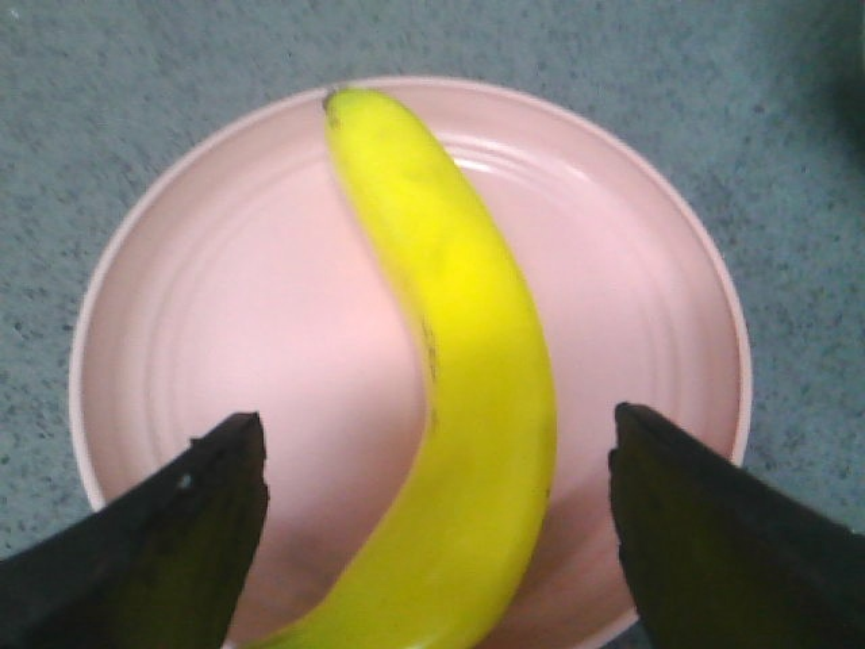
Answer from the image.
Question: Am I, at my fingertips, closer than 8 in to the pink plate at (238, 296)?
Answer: Yes

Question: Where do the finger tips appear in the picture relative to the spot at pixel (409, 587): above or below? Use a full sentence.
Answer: The finger tips appear above the spot at pixel (409, 587) in the picture.

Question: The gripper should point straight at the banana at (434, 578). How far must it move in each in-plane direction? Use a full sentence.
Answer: To point right at the banana at (434, 578), I need to shift 0.0 in right and 1.6 in down.

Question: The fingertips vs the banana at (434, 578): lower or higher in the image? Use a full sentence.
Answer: The fingertips are higher in the image.

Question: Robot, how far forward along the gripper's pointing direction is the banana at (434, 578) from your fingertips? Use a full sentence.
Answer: Moving straight along its axis, the tool tip reaches the level of the banana at (434, 578) after 0.9 in.

